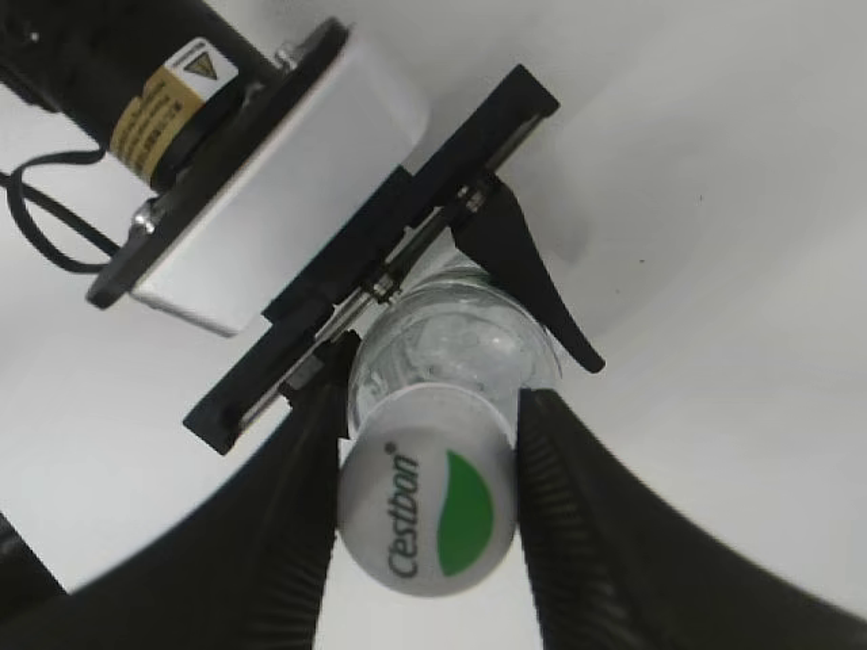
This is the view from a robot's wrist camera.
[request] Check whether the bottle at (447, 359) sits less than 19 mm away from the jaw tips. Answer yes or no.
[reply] no
